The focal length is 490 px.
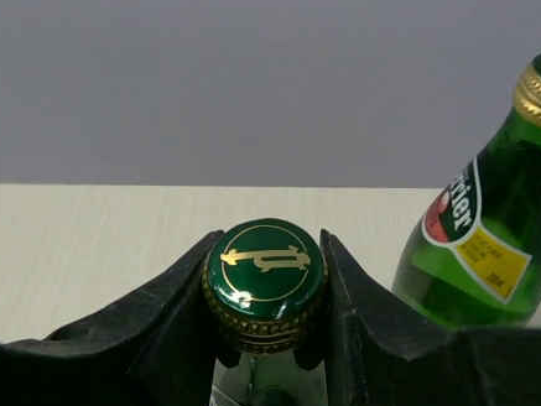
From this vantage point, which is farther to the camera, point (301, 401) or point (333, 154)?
point (333, 154)

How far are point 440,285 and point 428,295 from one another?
0.034 ft

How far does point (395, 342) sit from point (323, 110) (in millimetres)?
453

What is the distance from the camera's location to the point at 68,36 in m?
0.45

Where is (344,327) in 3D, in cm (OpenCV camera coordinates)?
(1.3, 2.2, 8.8)

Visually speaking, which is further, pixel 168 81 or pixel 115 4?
pixel 168 81

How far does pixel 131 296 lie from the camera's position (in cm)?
9.5

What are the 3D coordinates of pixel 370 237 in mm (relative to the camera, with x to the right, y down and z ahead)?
(70, 24, 341)

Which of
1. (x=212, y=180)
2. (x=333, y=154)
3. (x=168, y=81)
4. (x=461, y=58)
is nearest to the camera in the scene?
(x=461, y=58)

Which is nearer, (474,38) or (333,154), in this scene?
(474,38)

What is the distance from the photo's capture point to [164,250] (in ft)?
1.10

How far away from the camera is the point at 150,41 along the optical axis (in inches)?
17.78

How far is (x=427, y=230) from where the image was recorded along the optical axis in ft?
0.72

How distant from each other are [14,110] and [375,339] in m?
0.54

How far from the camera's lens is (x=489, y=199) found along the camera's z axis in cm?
18.8

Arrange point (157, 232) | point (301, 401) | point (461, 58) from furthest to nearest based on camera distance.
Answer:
1. point (461, 58)
2. point (157, 232)
3. point (301, 401)

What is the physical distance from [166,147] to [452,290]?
1.323ft

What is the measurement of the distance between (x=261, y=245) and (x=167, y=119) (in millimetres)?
431

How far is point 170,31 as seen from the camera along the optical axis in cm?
44.3

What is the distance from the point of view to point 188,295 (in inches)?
3.96

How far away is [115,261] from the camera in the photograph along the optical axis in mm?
330

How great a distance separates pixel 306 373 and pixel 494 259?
4.33 inches

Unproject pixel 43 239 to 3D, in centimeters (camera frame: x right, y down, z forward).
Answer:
(-15.7, 2.5, 34.3)
